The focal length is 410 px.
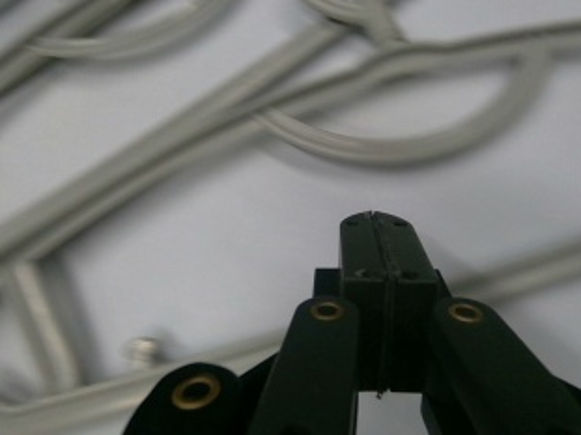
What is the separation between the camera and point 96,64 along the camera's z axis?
0.210 metres

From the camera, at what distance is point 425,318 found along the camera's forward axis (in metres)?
0.072

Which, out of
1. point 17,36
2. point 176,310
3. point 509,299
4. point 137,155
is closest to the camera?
point 509,299

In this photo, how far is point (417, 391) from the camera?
73mm

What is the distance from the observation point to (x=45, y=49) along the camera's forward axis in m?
0.210

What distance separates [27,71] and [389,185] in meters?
0.184

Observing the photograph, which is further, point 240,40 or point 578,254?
point 240,40

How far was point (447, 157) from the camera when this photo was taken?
153mm

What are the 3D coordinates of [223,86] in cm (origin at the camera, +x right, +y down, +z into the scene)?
(-3.0, -5.9, 18.8)

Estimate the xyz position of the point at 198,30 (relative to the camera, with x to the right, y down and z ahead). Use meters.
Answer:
(-0.045, -0.094, 0.208)

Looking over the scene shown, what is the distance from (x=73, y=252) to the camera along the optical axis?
0.542ft

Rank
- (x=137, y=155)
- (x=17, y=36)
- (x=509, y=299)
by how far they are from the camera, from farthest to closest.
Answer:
(x=17, y=36), (x=137, y=155), (x=509, y=299)

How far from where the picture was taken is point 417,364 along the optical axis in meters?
0.073

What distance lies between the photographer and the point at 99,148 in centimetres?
18.6

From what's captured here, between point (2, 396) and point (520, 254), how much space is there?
18.1 centimetres

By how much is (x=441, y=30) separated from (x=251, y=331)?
6.15 inches

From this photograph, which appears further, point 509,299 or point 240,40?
point 240,40

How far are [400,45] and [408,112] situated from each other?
0.039 m

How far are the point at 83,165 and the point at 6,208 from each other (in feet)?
0.113

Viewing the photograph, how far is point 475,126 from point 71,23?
20.2 cm

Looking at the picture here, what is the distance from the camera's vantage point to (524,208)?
138 millimetres

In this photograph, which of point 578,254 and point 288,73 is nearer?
point 578,254

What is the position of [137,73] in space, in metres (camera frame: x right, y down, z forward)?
(-0.073, -0.069, 0.202)
